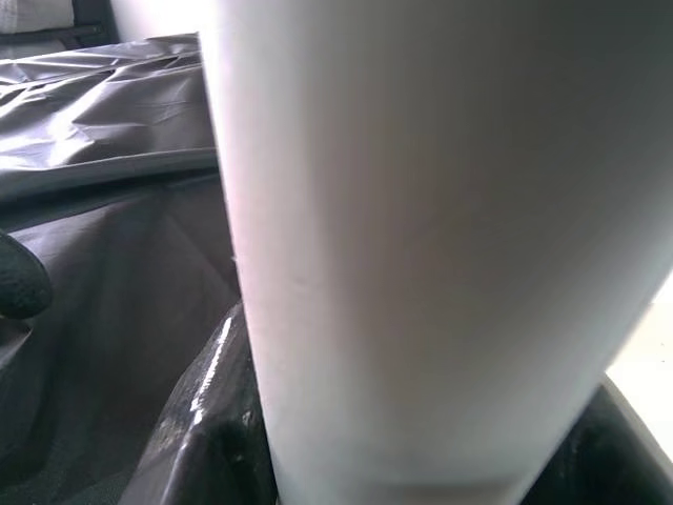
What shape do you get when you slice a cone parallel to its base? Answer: Slicing a right circular cone parallel to its base gives a circle.
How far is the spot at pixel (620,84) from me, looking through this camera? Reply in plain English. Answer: It's roughly 4.0 cm from the lens.
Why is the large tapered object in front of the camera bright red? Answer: It isn't red; it is a pale white or grey.
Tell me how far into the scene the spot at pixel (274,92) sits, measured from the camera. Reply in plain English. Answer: Roughly 4.6 cm.
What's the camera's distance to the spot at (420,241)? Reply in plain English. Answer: It's roughly 4.6 cm from the lens.
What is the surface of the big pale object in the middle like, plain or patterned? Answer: plain and smooth
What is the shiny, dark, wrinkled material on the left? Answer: dark plastic-like sheeting
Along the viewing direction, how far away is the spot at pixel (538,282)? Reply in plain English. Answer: Somewhere near 4.8 cm.
